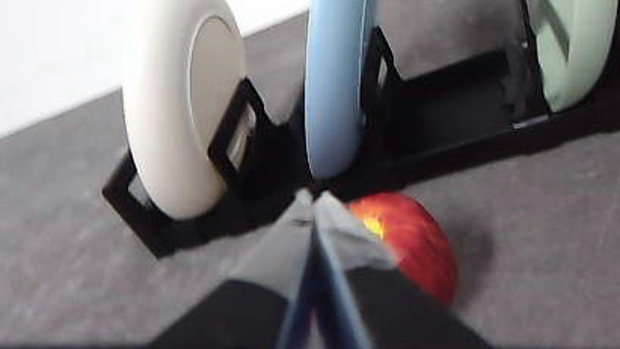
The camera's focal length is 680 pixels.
1. The apple seen at x=412, y=245 is to the right of the end effector, true? (yes/no)
yes
2. Along the direction of approach, how far does the cream plate seen at x=180, y=94 lie ahead of the tips? Give it in cm. No need to be exact.
approximately 31 centimeters
3. If I wanted my jaws lined up with the cream plate seen at x=180, y=94, how far would I slide sideways? Give it in cm. No need to be exact.
9 centimeters to the left
4. how far till the fingertips are even with the apple seen at x=412, y=245
Give it in cm. No need to be exact.
approximately 17 centimeters
